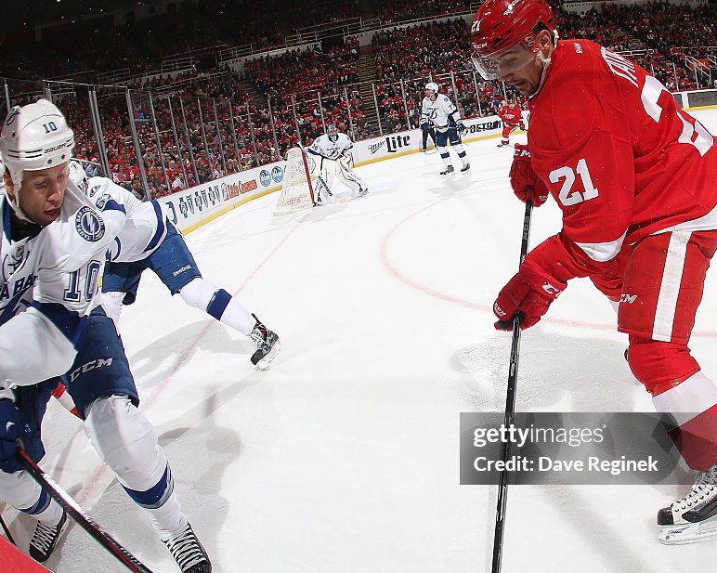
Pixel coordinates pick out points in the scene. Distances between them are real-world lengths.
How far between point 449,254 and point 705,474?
141 inches

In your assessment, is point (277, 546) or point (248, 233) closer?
point (277, 546)

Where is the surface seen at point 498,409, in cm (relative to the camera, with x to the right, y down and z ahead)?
(59, 52, 277)

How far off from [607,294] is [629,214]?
2.23 feet

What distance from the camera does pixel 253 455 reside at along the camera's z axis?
8.71ft

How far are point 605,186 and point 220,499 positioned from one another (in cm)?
167

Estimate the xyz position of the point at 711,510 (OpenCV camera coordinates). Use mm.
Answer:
(1003, 635, 1830)

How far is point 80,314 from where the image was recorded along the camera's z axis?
185cm

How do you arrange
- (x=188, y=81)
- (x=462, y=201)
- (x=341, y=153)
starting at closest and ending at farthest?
(x=462, y=201) < (x=341, y=153) < (x=188, y=81)

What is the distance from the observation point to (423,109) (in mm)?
11392

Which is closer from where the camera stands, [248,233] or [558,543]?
[558,543]

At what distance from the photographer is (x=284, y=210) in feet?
29.7

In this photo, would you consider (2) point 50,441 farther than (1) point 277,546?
Yes

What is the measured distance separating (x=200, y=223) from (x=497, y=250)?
5.54m

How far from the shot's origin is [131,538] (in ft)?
7.24

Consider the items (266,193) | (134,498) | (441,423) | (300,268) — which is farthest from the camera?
(266,193)

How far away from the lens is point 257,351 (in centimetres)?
358

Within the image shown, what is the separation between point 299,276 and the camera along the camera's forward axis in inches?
215

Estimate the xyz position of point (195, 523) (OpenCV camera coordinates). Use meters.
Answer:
(-0.56, 0.82, 2.24)

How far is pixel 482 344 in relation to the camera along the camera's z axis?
3.49 meters

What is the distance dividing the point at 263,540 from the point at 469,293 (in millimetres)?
2582

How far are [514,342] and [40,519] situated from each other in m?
1.71

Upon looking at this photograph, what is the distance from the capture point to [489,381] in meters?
3.04
